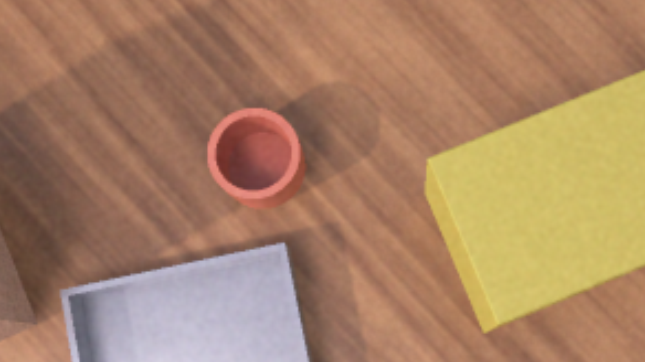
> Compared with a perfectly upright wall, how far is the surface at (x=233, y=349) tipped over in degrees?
90°
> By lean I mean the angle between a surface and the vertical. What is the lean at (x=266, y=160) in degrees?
90°
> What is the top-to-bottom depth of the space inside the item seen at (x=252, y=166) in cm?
3.1 cm
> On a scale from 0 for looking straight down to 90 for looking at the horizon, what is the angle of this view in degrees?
11°
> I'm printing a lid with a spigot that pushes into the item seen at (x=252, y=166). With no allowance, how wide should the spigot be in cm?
3.1 cm
